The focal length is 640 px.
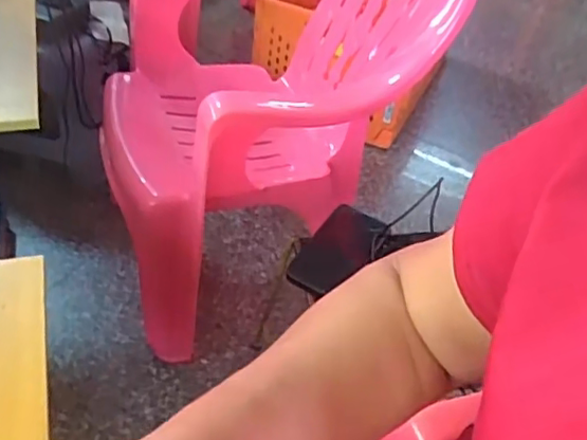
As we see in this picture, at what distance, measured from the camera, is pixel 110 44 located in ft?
4.25

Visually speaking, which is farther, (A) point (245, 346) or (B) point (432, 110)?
(B) point (432, 110)

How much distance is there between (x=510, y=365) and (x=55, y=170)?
1237 mm

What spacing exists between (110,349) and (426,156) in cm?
81.5

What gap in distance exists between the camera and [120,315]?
3.675 feet

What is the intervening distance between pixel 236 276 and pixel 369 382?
864 millimetres

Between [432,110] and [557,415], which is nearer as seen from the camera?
[557,415]

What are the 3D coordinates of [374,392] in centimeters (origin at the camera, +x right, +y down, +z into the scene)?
(4.5, 9.6, 36.5)

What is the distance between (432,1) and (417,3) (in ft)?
0.11

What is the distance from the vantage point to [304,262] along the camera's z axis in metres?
0.77

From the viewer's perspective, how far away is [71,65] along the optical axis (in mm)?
1178

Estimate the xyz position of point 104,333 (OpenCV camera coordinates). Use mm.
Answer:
(-320, 191, 1085)

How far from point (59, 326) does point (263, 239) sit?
1.380 feet

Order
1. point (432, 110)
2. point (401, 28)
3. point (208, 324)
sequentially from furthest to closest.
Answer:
point (432, 110) → point (208, 324) → point (401, 28)

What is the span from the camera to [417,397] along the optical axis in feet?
1.24

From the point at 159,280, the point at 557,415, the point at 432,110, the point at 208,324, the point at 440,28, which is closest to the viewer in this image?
the point at 557,415

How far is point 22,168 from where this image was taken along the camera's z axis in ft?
4.26

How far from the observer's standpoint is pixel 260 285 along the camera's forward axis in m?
1.21

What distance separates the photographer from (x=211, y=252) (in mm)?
1247

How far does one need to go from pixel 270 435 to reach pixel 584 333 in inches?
5.51

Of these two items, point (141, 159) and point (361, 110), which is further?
point (141, 159)

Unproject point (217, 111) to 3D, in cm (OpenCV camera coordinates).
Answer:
(-9.6, -13.6, 79.7)

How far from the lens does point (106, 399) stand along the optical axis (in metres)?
0.99
